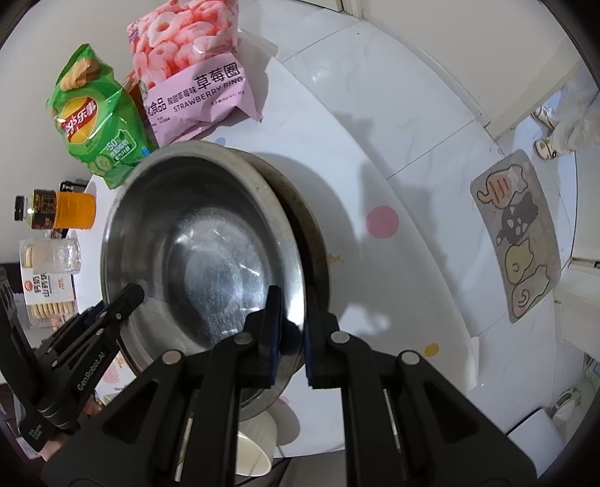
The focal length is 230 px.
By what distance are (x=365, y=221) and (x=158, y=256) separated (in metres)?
0.172

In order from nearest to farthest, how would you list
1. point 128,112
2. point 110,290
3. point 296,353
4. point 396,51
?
point 296,353, point 110,290, point 128,112, point 396,51

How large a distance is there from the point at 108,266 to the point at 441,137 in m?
1.064

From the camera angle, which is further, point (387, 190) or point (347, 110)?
point (347, 110)

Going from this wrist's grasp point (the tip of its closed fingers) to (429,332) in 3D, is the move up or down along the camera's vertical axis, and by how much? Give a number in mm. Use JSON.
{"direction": "down", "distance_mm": 43}

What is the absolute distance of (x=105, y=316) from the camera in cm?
11.7

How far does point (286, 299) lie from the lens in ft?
0.309

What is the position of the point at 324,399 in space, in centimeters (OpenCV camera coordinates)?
(3.4, 15.7, 17.8)

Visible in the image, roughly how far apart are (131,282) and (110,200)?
0.687 ft

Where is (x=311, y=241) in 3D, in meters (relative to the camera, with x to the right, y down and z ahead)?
(0.011, 0.003, 0.118)

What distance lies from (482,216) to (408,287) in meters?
0.872

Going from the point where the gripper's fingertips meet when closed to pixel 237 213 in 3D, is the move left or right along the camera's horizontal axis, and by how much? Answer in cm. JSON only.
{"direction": "left", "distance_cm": 3.5}

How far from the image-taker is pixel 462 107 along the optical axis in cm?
68.5

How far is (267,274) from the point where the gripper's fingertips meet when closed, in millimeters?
28

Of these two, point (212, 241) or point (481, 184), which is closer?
point (212, 241)

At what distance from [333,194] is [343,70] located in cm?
102.5

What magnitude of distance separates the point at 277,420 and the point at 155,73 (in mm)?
368

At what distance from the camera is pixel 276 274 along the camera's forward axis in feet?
0.476

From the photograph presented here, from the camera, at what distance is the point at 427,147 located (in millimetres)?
761

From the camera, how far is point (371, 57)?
80.5 centimetres

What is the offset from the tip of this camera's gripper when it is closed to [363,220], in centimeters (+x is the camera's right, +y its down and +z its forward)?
(5.5, -4.7, 3.9)

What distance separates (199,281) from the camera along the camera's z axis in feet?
0.555

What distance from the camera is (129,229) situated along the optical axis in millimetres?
153

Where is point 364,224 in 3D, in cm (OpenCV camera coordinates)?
(5.6, -0.8, 16.8)

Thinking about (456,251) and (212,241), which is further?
(456,251)

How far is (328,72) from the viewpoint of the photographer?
34.56 inches

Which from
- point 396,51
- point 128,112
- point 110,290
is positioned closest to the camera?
point 110,290
